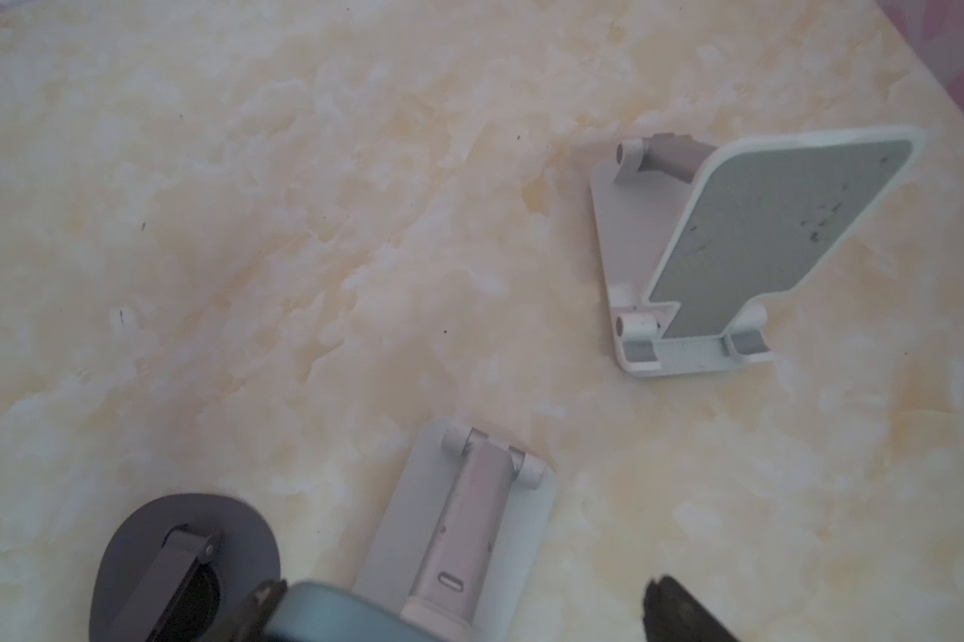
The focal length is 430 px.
How far would the fingers have to move in a straight line to touch the white phone stand at [465, 506]? Round it.
6 cm, roughly.
In which lateral direction, left or right, does the empty white stand at [768, 237] sit relative to the gripper?
Should be right.
Find the distance between the empty white stand at [768, 237] and the camera. Round it.
I'd say 15 cm.
